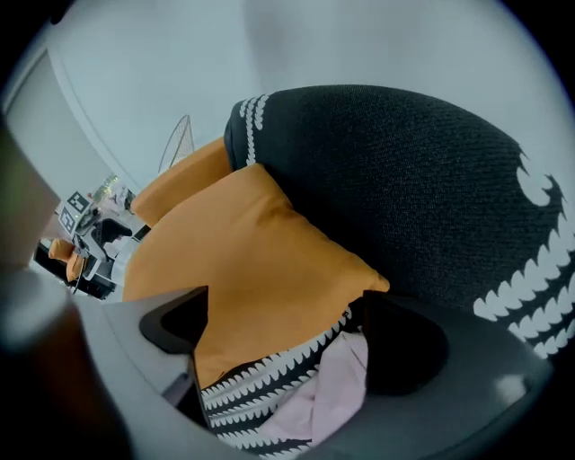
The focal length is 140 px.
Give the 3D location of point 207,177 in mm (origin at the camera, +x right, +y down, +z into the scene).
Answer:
(-364, -222, 553)

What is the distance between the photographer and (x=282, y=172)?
299 millimetres

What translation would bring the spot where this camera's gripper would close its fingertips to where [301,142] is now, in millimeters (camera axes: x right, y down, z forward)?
(34, -206, 119)

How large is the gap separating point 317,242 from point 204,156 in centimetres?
61.9

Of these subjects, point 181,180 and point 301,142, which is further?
point 181,180

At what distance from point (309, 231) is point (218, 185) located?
20.8 centimetres

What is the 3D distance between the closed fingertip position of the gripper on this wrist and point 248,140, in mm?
439

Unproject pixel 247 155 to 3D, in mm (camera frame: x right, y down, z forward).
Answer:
(-134, -237, 422)

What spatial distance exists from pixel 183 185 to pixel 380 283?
73.3 centimetres

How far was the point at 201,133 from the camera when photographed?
85.0 cm

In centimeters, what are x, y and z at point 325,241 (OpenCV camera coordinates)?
(5.4, 2.2, 18.5)

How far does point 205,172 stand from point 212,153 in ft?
0.30

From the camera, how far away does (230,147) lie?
50.8 centimetres

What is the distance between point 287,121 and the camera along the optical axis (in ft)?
0.76

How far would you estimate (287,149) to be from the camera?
0.854 feet

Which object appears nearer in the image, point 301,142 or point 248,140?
point 301,142

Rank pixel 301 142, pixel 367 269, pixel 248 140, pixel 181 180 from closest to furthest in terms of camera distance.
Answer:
1. pixel 367 269
2. pixel 301 142
3. pixel 248 140
4. pixel 181 180

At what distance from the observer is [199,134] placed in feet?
2.79

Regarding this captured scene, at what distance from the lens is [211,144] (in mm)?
527

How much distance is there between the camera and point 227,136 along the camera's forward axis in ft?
1.60

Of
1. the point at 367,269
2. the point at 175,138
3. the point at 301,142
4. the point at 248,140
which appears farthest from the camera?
the point at 175,138

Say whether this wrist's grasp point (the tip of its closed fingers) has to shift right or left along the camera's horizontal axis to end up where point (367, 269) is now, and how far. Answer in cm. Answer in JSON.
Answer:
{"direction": "right", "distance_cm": 11.2}

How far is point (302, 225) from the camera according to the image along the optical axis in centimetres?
19.7

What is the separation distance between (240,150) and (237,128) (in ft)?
0.27

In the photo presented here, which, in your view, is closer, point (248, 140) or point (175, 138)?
point (248, 140)

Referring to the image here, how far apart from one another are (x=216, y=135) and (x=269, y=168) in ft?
2.98
